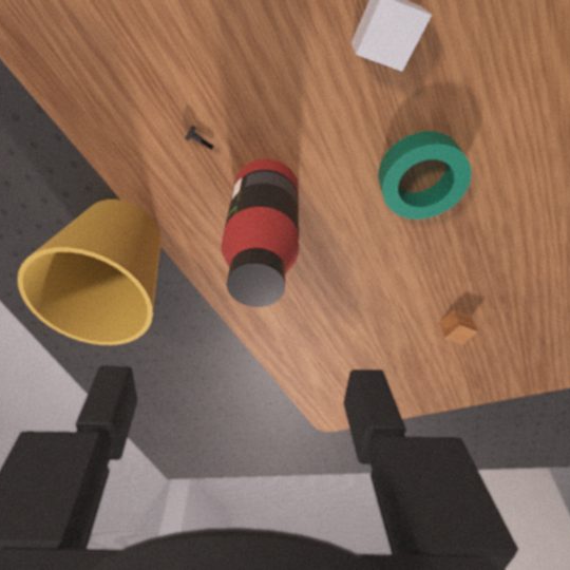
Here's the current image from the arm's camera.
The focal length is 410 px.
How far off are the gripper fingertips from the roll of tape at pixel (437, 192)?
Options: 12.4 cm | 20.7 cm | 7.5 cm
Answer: 20.7 cm
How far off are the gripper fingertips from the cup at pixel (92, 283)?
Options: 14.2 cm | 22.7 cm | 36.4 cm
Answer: 22.7 cm
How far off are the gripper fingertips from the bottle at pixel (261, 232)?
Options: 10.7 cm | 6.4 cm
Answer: 10.7 cm
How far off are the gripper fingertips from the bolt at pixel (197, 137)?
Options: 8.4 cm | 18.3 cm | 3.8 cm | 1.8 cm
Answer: 18.3 cm
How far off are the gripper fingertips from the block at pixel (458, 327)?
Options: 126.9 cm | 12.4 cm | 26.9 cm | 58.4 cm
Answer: 26.9 cm
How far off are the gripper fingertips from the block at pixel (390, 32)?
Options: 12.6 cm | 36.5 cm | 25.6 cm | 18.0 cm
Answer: 18.0 cm
